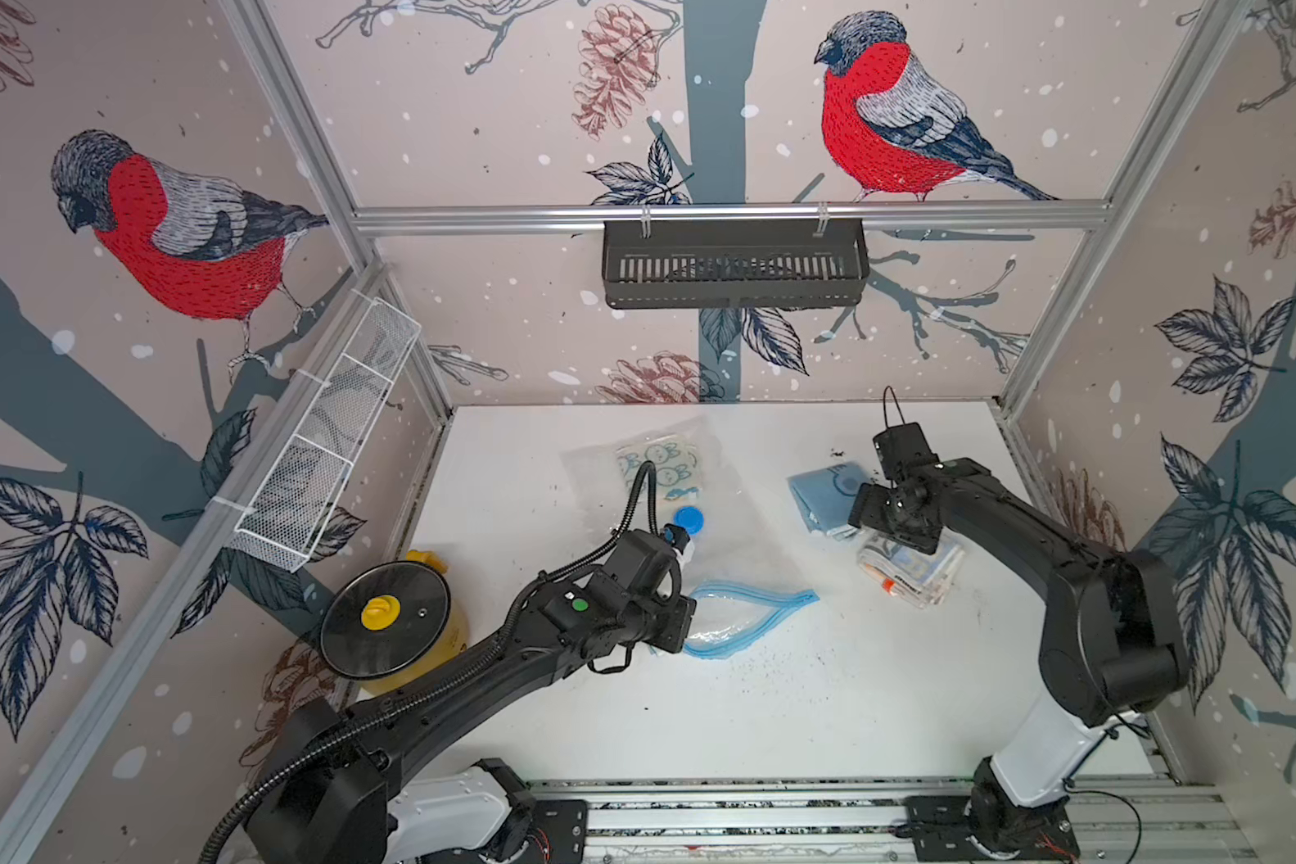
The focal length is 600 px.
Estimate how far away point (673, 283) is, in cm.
106.5
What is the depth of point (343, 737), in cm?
41.6
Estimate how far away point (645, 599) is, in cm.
64.8
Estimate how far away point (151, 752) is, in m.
0.62
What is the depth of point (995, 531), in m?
0.59
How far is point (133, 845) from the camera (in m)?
0.59
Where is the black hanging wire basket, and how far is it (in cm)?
(647, 264), 95.4 cm
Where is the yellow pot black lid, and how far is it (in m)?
(385, 616), 0.790 m
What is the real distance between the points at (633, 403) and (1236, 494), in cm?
97.2
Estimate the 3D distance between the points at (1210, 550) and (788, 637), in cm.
55.8
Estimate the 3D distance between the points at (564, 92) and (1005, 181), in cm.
68.1
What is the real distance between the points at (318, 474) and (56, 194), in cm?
43.4
